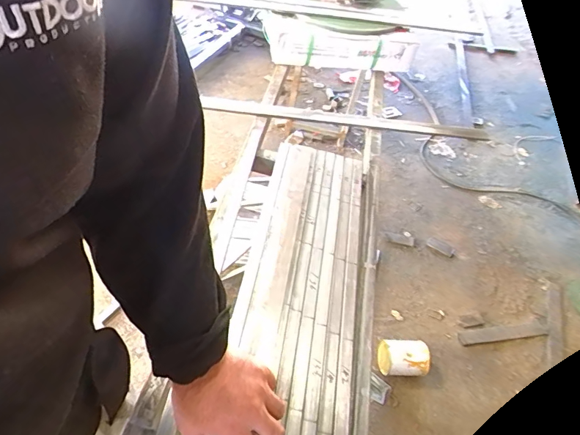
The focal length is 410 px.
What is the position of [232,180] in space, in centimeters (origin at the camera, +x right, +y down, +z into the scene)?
(-11.6, -7.4, 81.9)

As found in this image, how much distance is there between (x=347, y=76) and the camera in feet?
6.289

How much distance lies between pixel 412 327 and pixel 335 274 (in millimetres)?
876

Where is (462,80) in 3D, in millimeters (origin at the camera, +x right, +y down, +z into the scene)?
(854, -680, 2070)

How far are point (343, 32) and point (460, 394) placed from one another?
1.150 metres

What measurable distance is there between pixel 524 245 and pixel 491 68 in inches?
40.80

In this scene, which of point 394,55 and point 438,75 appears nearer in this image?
point 394,55

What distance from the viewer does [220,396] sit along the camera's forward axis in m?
0.441

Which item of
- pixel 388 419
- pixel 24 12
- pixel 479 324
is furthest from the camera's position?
pixel 479 324

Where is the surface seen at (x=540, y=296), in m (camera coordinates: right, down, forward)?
(0.947, 0.297, 1.603)

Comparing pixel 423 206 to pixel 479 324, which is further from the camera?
pixel 423 206

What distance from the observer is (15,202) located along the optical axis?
167 mm

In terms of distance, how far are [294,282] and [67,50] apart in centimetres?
53.6

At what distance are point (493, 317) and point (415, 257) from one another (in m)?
0.345

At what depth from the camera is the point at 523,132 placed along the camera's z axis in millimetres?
2217

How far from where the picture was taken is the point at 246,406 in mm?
442

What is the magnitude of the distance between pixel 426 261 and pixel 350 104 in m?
0.778

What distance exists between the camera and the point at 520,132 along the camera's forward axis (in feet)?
7.111

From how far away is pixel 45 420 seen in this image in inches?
9.08

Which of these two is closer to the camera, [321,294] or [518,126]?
[321,294]

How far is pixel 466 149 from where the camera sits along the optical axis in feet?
6.473

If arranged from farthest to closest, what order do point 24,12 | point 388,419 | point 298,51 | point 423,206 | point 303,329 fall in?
point 423,206
point 388,419
point 298,51
point 303,329
point 24,12

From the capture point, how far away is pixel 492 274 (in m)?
1.612
